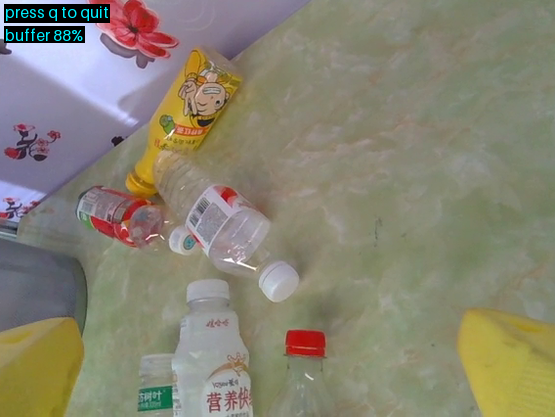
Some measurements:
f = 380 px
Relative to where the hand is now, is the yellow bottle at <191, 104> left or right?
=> left
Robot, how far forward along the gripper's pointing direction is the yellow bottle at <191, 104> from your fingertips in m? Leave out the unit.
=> 0.365
